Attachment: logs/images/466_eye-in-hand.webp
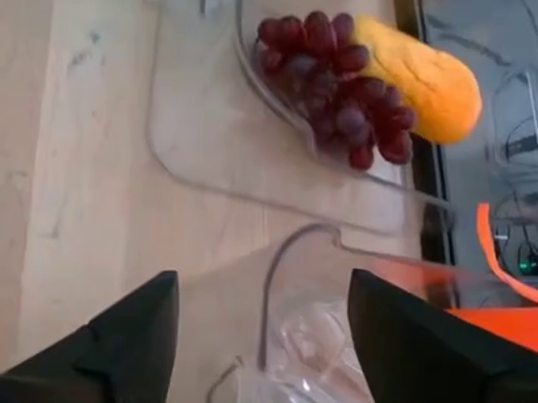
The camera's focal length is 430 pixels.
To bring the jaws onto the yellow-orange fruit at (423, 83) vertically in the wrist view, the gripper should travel 3.8 cm up.
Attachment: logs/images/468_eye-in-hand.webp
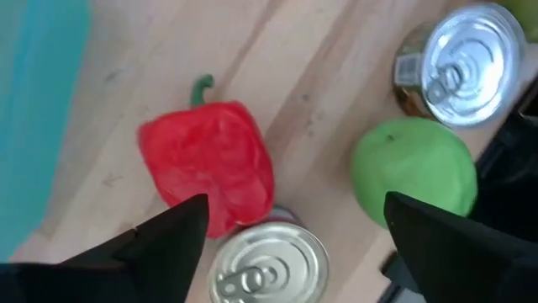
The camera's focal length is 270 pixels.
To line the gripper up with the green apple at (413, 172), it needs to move 7.5 cm right.
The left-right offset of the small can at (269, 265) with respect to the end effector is 1.1 cm left.
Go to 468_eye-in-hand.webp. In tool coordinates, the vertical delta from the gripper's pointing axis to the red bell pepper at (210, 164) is 0.3 cm up.
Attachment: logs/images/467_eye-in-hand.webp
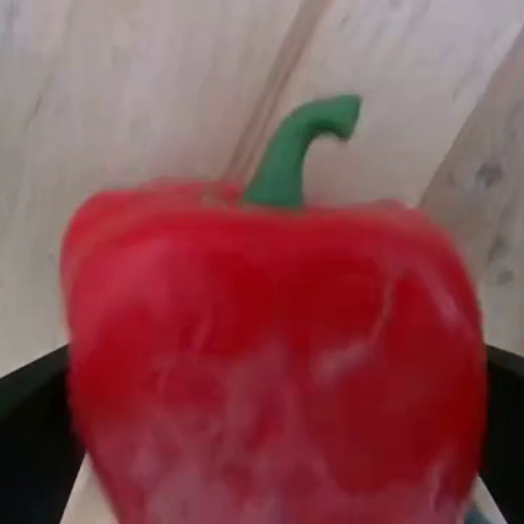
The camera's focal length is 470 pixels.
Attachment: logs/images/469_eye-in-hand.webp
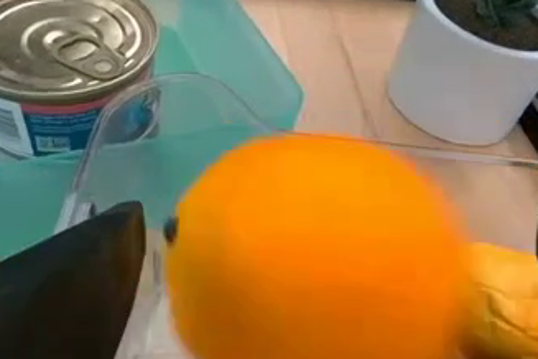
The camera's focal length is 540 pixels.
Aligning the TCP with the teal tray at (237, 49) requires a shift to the left.
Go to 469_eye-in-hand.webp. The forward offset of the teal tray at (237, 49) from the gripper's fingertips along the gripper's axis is 19.7 cm.
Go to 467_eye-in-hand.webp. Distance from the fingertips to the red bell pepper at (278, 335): 4.1 cm.
